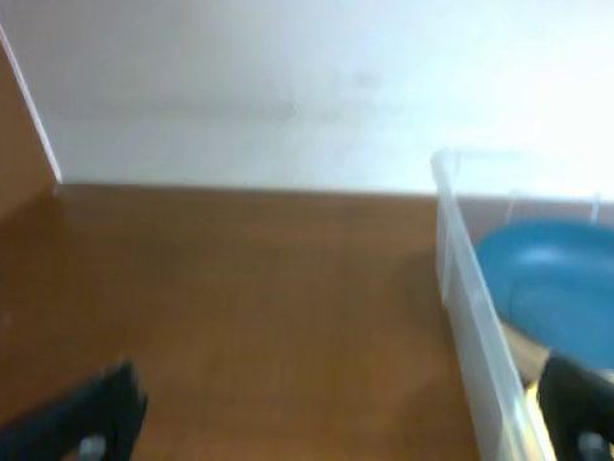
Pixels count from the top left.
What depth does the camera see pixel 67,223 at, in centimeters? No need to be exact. 61 cm
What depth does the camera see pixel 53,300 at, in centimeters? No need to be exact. 47 cm
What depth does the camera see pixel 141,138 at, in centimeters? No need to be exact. 68 cm
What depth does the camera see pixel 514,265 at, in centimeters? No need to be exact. 40 cm
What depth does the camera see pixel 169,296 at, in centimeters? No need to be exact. 46 cm
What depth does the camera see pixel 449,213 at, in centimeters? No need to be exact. 33 cm
